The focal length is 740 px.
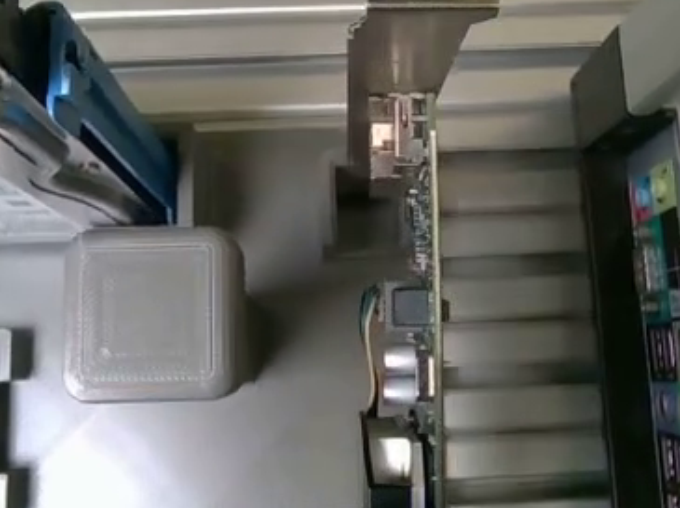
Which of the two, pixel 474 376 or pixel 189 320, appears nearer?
pixel 189 320

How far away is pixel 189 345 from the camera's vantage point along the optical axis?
0.119 meters

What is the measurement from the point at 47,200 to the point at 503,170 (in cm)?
16.3

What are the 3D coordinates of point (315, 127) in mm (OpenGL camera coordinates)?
(-9, 47, -273)

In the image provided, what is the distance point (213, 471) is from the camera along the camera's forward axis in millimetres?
251

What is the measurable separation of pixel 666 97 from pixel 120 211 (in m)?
0.160

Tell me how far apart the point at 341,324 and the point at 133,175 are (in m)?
0.097

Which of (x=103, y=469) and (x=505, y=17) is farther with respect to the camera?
(x=505, y=17)

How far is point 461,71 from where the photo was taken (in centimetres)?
28.1

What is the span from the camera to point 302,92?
280 mm

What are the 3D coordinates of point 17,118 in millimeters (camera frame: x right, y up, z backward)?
(-61, 26, -138)

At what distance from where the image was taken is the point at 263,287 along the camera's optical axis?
262mm

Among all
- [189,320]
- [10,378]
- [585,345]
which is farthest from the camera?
[585,345]

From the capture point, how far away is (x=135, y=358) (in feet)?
0.388

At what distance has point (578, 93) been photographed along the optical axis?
0.261 meters

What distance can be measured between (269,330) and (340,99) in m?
0.091

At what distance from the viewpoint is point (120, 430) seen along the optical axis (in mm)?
252

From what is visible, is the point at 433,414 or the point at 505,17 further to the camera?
the point at 505,17

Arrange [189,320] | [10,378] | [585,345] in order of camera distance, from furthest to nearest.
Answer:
1. [585,345]
2. [10,378]
3. [189,320]

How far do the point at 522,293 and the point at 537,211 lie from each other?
0.031 metres

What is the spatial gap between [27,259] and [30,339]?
0.093 feet

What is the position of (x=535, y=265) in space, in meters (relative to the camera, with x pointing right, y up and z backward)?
(0.072, -0.004, -0.270)

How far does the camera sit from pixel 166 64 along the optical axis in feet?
0.920
